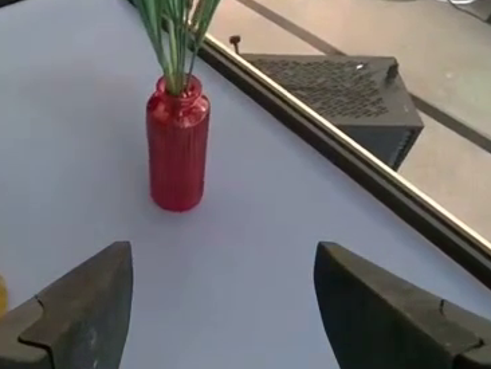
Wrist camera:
Starting at the black wedge-shaped box at x=340, y=86 in the picture, would you move down or up to reach the red vase at x=179, y=146?
down
If the black wedge-shaped box at x=340, y=86 stays put, which way does the red vase at x=179, y=146 go to reach it, right or left?
right
If a person carried the black wedge-shaped box at x=340, y=86 to the red vase at x=179, y=146, would they be moving it farther from the camera or closer to the camera?
closer
Based on the photo, is the red vase at x=179, y=146 too wide to grip with fingers that open to 2 centimetres? Answer yes or no.
yes
